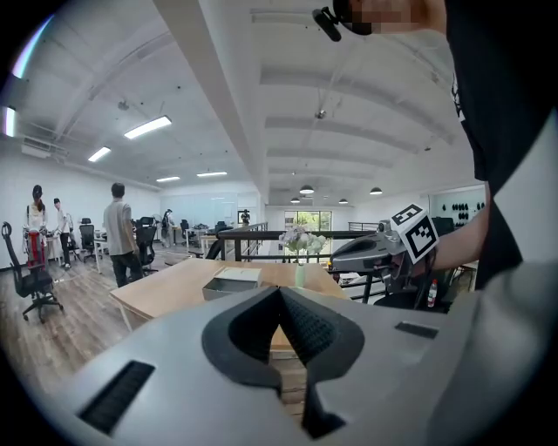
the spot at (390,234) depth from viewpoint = 0.6 feet
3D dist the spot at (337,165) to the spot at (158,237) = 27.2 feet
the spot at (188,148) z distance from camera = 12.7 feet
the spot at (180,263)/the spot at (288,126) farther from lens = the spot at (288,126)
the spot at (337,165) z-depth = 17.1 feet
